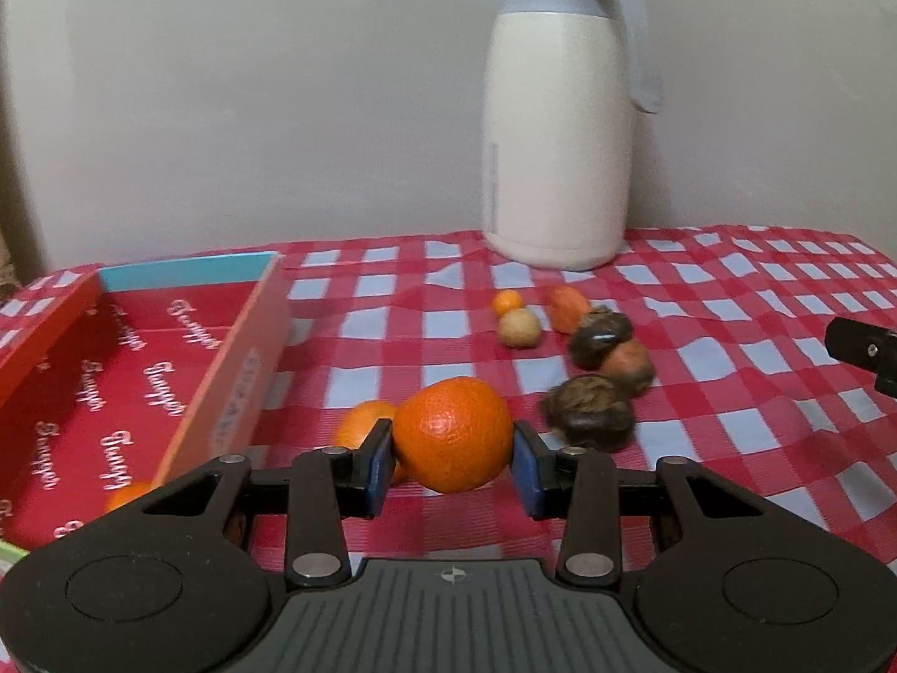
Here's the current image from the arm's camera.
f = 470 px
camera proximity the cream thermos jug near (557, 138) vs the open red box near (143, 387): The open red box
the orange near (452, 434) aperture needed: 3.5 cm
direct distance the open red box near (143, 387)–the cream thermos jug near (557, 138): 34.4 cm
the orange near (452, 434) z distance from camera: 12.7 cm
